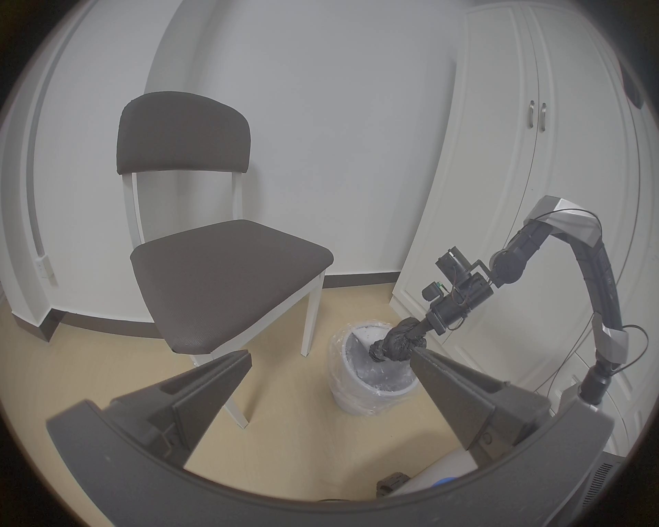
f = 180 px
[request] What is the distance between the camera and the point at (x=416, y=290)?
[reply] Its depth is about 81.6 cm.
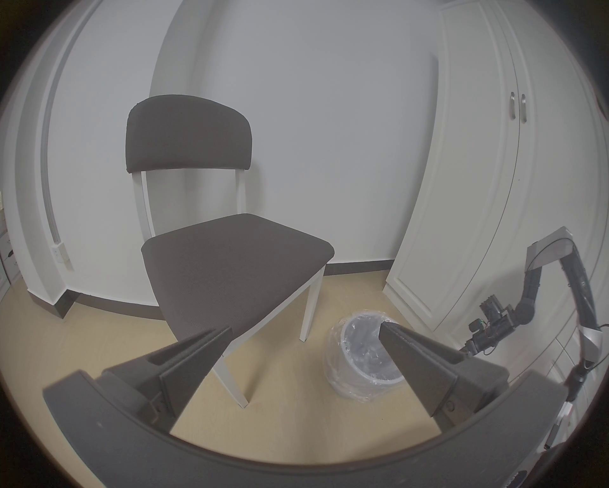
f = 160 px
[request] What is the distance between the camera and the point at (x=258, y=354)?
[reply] Its depth is about 52.9 cm.
